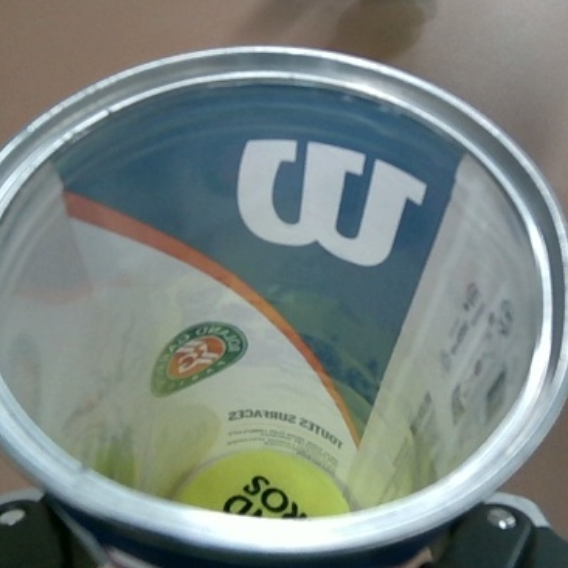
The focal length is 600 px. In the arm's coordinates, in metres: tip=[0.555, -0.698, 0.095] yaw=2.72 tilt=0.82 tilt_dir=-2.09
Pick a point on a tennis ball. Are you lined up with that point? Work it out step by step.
Tennis ball: pixel (253, 481)
Where the gripper would land, going straight down: (268, 531)
Gap right in the picture ≈ -0.006 m
Gap up in the picture ≈ 0.017 m
Picture right, in the arm's axes = (cos(yaw), sin(yaw)) = (cos(2.72), sin(2.72)) = (-0.912, 0.409)
Picture up, in the arm's axes = (-sin(yaw), cos(yaw)) = (-0.409, -0.912)
Move = gap right × picture right + gap up × picture up = -0.006 × (-0.912, 0.409) + 0.017 × (-0.409, -0.912) = (-0.001, -0.018) m
Target = tip + move = (0.555, -0.698) + (-0.001, -0.018) = (0.554, -0.716) m
Length of the move = √((-0.001)² + (-0.018)²) = 0.018 m
Lined up (within 0.02 m)? 0.018 < 0.02, so yes
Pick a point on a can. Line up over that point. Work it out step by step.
Can: pixel (247, 252)
Where the gripper would land, going straight down: (268, 531)
Gap right in the picture ≈ -0.011 m
Gap up in the picture ≈ 0.047 m
Picture right, in the arm's axes = (cos(yaw), sin(yaw)) = (cos(2.72), sin(2.72)) = (-0.912, 0.409)
Picture up, in the arm's axes = (-sin(yaw), cos(yaw)) = (-0.409, -0.912)
Move = gap right × picture right + gap up × picture up = -0.011 × (-0.912, 0.409) + 0.047 × (-0.409, -0.912) = (-0.009, -0.047) m
Target = tip + move = (0.555, -0.698) + (-0.009, -0.047) = (0.546, -0.745) m
Length of the move = √((-0.009)² + (-0.047)²) = 0.048 m
Lined up already (within 0.02 m)? 0.048 ≥ 0.02, so no
